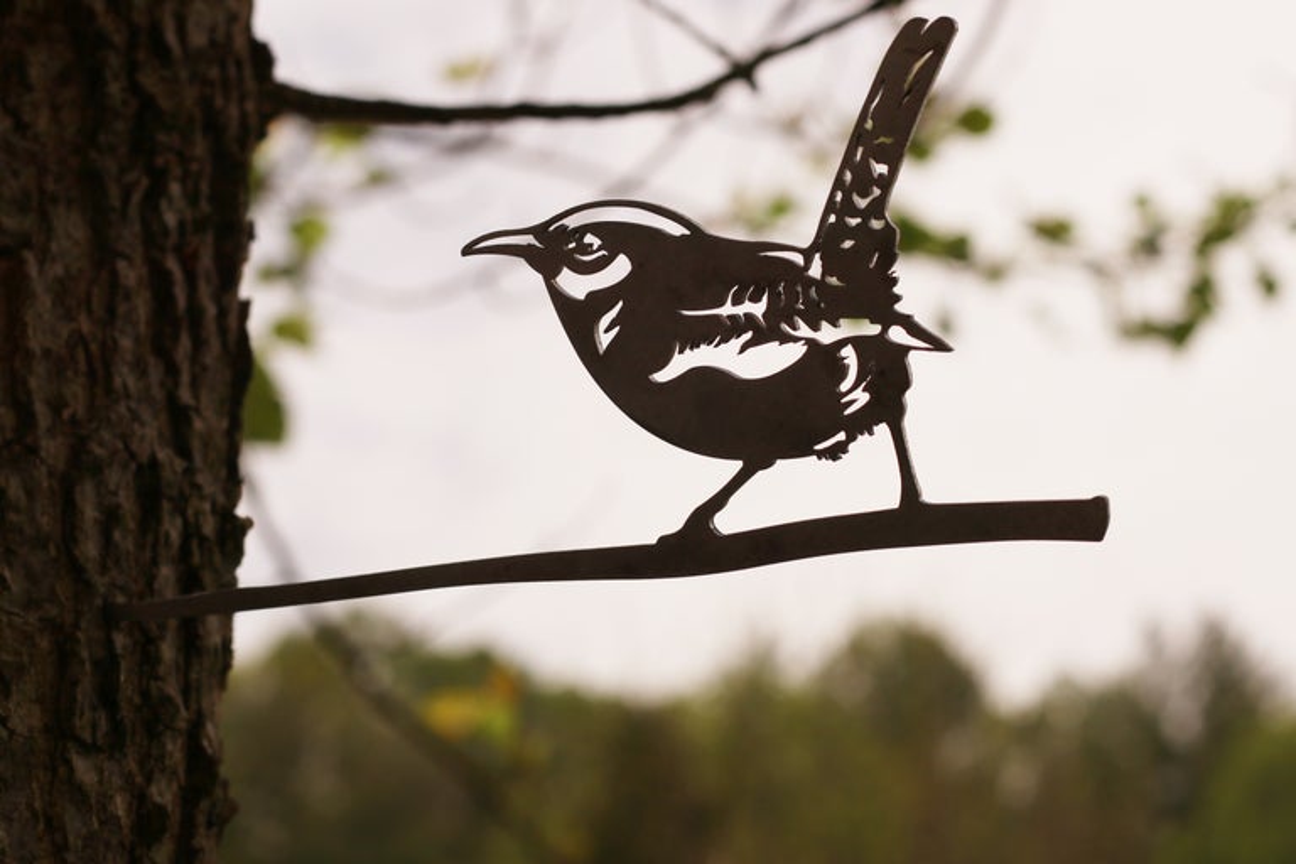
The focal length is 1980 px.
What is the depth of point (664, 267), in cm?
45.4
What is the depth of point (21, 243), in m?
0.46
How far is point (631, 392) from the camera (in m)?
0.45
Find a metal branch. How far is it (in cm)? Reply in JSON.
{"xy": [677, 557], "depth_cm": 44.1}
